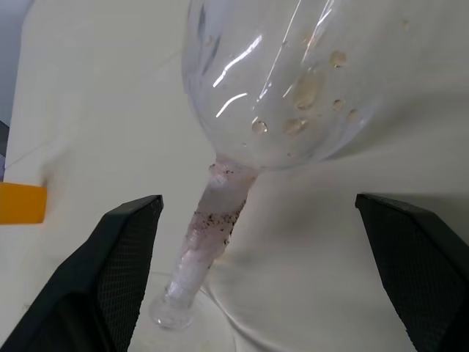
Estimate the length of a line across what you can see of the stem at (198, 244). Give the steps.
True size: about 1.6 cm
Edge pixels: (185, 239), (220, 254)
Size in pixels = sqrt((220 - 185)^2 + (254 - 239)^2) = 38 px
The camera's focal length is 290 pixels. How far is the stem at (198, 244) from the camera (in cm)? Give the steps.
Depth = focal length * true size / size in pixels = 290 * 1.6 / 38 = 12.2 cm
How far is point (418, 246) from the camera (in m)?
0.07
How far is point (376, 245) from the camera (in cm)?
8.9
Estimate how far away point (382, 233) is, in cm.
8.6
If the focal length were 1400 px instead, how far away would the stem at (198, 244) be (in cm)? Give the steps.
Depth = focal length * true size / size in pixels = 1400 * 1.6 / 38 = 58.9 cm
